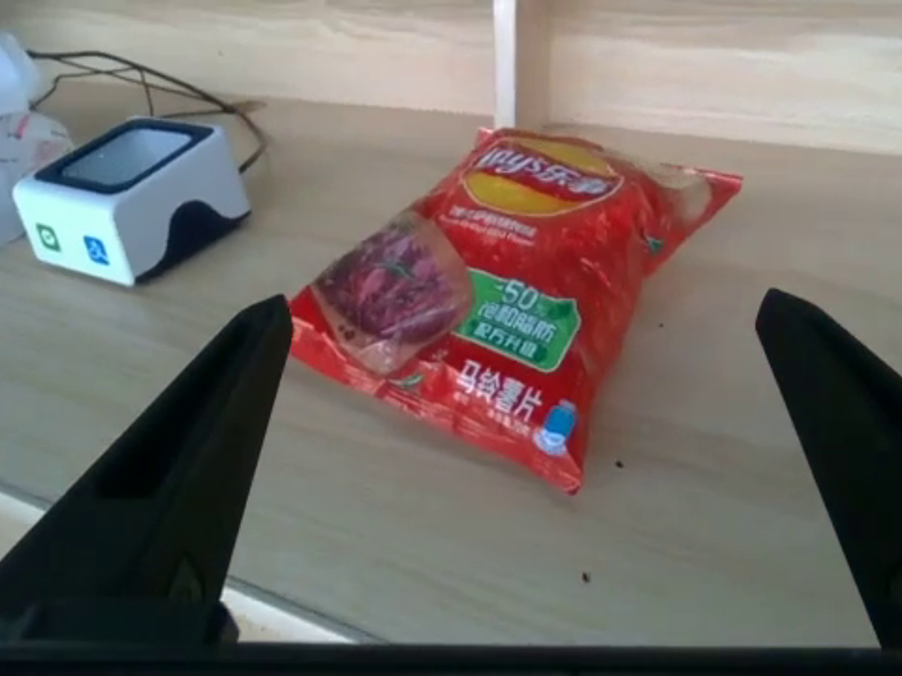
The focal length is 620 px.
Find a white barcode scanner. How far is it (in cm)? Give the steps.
Location: (134, 203)
Endpoints: (36, 257), (228, 150)
Size in pixels = sqrt((228 - 36)^2 + (257 - 150)^2) = 220 px
True size ≈ 14.7 cm
Depth = focal length * true size / size in pixels = 620 * 14.7 / 220 = 41.4 cm
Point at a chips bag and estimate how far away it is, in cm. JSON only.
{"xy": [463, 318], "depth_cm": 27.2}
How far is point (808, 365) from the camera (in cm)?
10.4
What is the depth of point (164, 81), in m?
0.75
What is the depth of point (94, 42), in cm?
77.1
